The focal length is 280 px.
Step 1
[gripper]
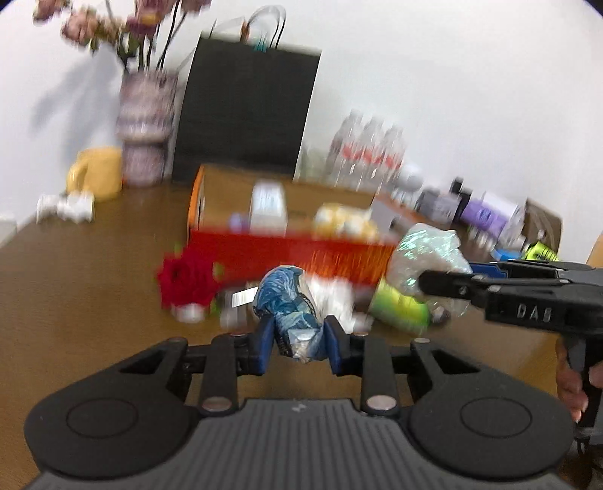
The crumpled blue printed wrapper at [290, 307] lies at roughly 14cm from the camera.
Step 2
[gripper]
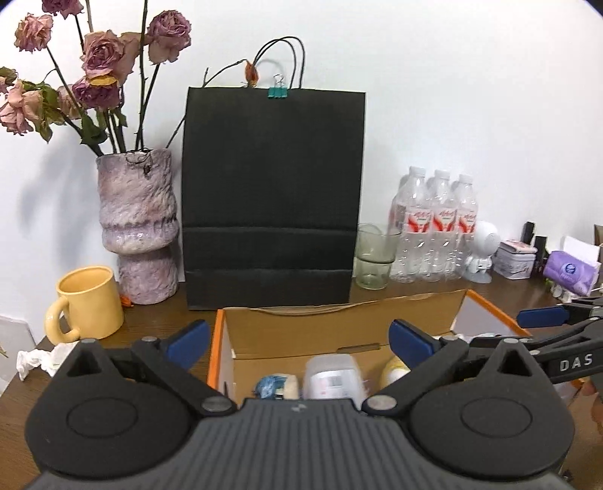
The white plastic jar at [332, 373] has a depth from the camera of 20cm.
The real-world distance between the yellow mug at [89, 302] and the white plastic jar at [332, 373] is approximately 31cm.
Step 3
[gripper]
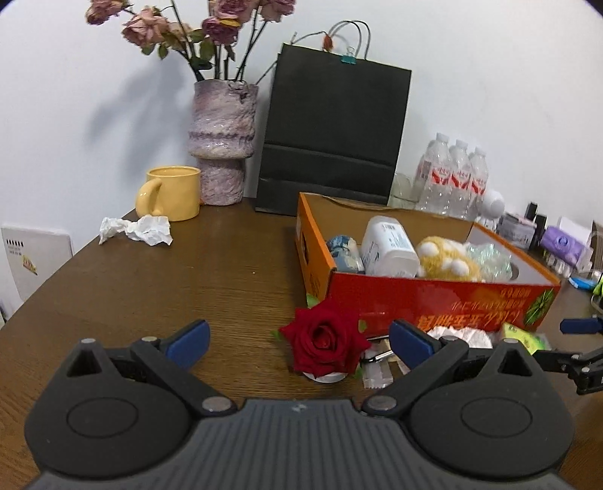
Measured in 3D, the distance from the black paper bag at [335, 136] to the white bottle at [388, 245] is 29cm.
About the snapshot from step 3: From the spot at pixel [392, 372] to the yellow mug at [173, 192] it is 39cm.
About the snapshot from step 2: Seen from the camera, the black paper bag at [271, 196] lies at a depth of 38cm.
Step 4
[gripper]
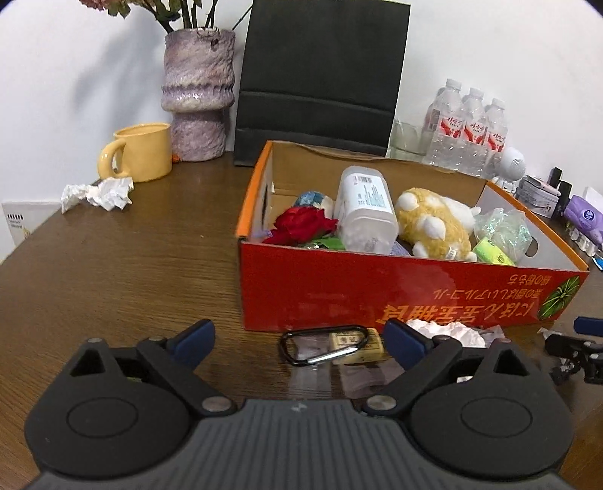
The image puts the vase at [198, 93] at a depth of 38cm.
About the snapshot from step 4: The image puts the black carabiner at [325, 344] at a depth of 17cm.
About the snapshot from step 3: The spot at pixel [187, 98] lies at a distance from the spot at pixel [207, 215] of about 30cm.
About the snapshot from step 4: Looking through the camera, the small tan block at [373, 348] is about 16cm away.
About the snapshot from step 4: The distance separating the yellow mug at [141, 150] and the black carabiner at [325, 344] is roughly 37cm.
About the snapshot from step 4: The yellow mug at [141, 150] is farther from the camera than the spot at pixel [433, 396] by 29cm.
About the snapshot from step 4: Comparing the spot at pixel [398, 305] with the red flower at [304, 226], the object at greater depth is the red flower at [304, 226].
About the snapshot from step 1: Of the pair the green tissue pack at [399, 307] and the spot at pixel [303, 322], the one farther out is the green tissue pack at [399, 307].
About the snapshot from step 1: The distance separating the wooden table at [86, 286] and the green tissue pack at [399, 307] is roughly 33cm.
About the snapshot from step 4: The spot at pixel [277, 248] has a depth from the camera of 14cm.
